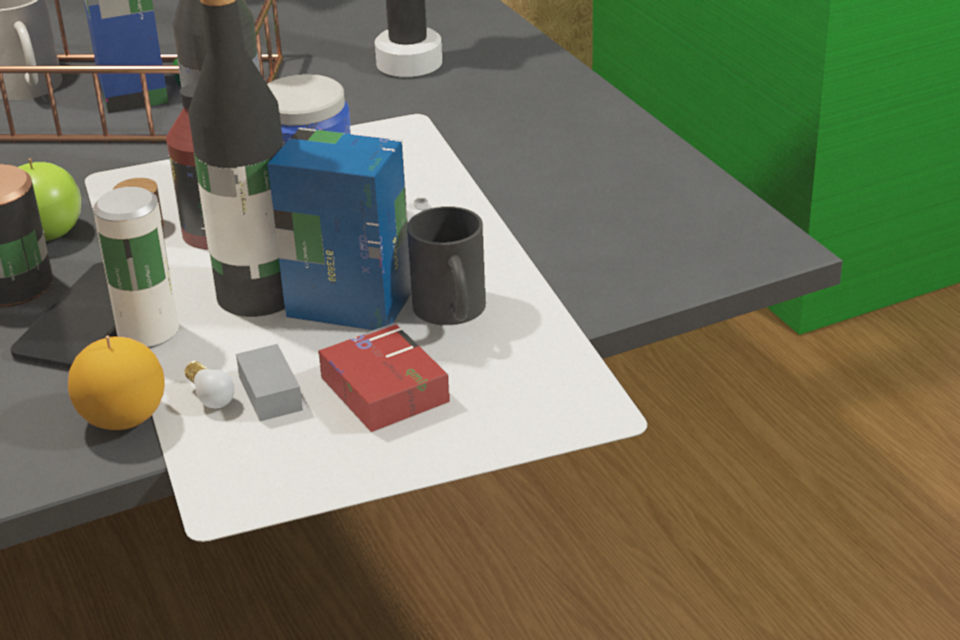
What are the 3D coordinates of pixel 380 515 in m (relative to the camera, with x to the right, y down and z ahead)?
(-0.132, 0.259, 2.109)

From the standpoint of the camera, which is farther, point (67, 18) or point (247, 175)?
point (67, 18)

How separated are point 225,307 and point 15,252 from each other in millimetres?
192

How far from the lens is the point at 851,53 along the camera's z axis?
2.178m

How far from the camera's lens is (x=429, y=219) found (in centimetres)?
139.8

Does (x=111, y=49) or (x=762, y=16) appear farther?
(x=762, y=16)

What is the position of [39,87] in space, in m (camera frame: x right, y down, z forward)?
(-0.498, -0.263, 1.801)

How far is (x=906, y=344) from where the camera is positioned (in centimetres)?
239.2

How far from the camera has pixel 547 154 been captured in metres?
1.649

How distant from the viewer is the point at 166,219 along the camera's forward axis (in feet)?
5.122

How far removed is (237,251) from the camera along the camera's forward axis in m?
1.375

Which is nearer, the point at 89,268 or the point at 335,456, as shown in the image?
the point at 335,456

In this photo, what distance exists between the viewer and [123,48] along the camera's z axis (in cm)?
172.9

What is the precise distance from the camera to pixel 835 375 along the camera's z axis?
233.3cm

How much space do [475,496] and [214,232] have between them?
0.851 m

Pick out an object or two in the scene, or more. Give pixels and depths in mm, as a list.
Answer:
- box (341,228): 1337 mm
- can (136,265): 1327 mm

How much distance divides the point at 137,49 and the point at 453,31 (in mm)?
390

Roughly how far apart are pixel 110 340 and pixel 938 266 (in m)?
1.579
